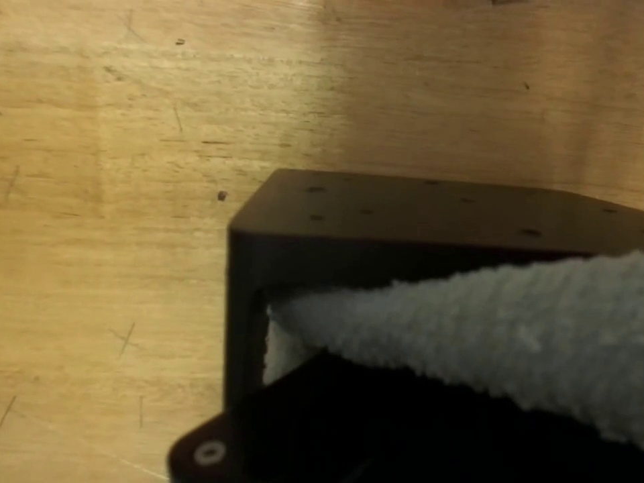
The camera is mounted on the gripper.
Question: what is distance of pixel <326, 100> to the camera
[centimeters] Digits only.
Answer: 22.3

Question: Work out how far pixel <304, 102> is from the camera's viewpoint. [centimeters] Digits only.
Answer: 22.3

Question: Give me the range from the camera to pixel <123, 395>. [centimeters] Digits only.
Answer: 24.8

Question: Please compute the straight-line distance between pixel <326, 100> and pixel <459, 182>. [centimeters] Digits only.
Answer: 7.2

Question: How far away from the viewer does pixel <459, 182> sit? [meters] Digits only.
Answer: 0.227

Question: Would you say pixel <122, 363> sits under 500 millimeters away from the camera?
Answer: yes

